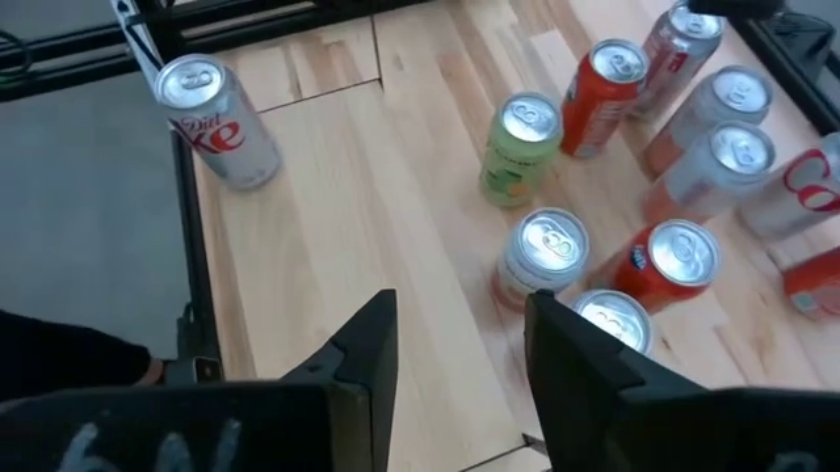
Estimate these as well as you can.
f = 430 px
<question>From the camera's angle, does the orange can at (660, 269) head right if it's pushed at the silver-topped can at (526, 126)?
[A] yes
[B] no</question>
<answer>[B] no</answer>
<question>Putting the silver-topped can at (526, 126) and the orange can at (660, 269) in a lunchbox without changing their sideways order in the image, on which side does the orange can at (660, 269) end up: left or right?
[A] right
[B] left</question>
<answer>[A] right</answer>
<question>If a horizontal line sweeps down the photo from its top edge, which would it touch first, the orange can at (660, 269) or the silver-topped can at (526, 126)?
[A] the silver-topped can
[B] the orange can</question>
<answer>[A] the silver-topped can</answer>
